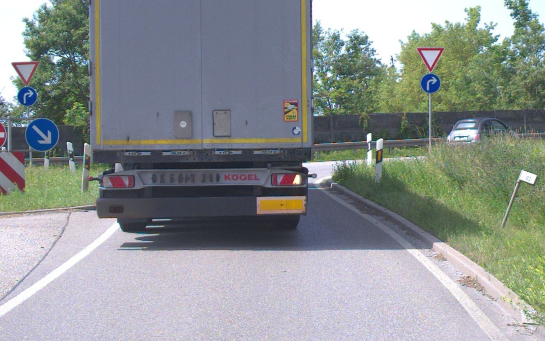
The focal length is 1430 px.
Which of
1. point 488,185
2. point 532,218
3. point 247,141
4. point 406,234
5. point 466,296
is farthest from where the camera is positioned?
point 488,185

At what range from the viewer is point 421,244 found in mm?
17142

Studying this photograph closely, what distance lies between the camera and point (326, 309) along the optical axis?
1158cm

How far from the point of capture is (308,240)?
17.7m

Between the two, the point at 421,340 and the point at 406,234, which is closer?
the point at 421,340

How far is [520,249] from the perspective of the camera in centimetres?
1499

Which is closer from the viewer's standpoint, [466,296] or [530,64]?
[466,296]

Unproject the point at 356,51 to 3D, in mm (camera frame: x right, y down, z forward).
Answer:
(4220, -5912, 71314)

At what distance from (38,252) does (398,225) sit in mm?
5543

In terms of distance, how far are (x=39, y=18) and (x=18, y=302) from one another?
196 feet

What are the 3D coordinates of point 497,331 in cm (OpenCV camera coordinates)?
(167, 118, 1055)

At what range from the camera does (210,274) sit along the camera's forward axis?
14083 millimetres

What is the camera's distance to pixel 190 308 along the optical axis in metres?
11.7

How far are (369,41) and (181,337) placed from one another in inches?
2435

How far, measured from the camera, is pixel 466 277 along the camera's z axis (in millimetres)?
13810

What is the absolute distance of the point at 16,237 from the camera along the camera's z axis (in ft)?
62.0

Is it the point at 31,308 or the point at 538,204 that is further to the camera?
the point at 538,204

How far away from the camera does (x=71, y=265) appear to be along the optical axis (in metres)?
15.2

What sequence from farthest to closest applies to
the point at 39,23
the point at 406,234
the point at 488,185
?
the point at 39,23
the point at 488,185
the point at 406,234

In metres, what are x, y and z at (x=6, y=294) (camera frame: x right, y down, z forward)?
(-2.34, 1.08, 12.70)

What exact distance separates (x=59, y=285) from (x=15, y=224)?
27.9 ft

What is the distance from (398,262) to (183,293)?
11.1 ft

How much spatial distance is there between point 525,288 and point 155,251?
5.88 m
